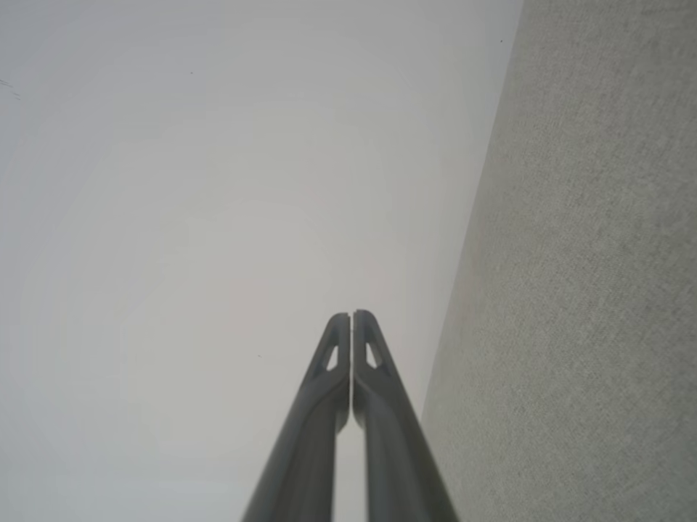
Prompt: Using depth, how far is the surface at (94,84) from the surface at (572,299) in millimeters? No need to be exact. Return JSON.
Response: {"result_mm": 535}

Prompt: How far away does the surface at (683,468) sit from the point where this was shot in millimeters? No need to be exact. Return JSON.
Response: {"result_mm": 137}

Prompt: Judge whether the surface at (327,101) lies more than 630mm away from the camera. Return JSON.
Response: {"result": false}

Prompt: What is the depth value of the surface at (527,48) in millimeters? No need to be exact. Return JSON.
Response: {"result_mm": 287}

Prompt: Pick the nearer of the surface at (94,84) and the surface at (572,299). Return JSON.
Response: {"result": "surface at (572,299)"}

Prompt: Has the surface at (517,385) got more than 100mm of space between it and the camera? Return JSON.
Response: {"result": true}

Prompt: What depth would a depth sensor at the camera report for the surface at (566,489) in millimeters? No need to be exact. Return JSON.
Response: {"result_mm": 206}

